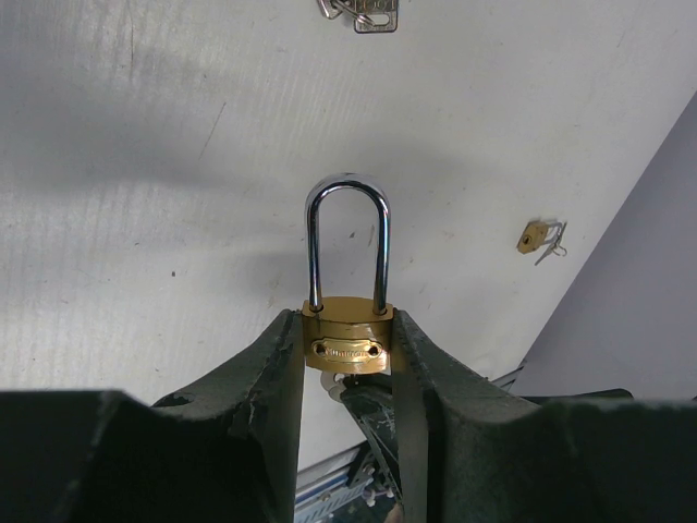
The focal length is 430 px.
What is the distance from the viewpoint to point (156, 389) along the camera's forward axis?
0.704ft

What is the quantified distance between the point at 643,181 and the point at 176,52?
0.650 m

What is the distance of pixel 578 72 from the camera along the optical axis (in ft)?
1.037

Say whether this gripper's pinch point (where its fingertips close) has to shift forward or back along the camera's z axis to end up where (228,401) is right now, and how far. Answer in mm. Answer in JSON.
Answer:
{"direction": "back", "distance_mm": 79}

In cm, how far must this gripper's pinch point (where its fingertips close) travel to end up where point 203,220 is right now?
7.9

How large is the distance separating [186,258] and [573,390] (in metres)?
0.684

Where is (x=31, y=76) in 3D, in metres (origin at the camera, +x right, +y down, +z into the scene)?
(-0.091, -0.054, 0.120)

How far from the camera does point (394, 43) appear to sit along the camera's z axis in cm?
19.5

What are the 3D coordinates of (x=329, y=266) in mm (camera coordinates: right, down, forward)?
(-12, 0, 251)

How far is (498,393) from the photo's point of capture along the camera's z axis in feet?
0.243

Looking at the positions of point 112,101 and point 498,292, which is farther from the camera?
point 498,292

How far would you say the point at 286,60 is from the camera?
167 millimetres

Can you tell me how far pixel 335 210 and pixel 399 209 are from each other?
0.052m

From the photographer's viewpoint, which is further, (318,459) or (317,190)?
(318,459)

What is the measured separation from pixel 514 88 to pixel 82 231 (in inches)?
10.18

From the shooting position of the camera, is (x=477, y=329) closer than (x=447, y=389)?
No

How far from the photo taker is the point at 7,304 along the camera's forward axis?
0.488ft

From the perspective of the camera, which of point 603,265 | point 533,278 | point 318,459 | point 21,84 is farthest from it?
point 603,265

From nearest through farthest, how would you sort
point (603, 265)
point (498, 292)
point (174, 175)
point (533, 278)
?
1. point (174, 175)
2. point (498, 292)
3. point (533, 278)
4. point (603, 265)

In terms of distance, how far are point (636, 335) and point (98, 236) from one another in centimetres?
69.4

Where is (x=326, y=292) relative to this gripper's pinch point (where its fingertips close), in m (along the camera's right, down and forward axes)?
(-0.014, -0.002, 0.113)

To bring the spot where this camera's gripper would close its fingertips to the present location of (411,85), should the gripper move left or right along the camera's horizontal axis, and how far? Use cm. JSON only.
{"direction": "right", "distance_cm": 3.1}

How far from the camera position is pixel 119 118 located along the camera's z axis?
14.0 centimetres

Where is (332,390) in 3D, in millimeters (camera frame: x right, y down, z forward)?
(-7, 50, 172)

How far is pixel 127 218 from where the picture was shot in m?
0.160

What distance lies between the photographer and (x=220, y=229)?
0.189m

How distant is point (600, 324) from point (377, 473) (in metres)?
0.405
